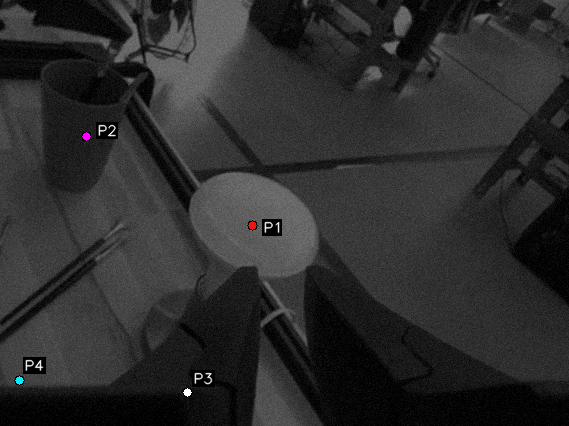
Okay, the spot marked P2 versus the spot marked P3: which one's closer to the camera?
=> The spot marked P3.
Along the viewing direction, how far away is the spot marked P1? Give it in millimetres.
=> 316 mm.
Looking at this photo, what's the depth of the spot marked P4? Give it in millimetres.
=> 342 mm.
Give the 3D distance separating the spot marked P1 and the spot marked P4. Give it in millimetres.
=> 216 mm.
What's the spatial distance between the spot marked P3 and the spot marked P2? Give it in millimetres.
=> 466 mm.
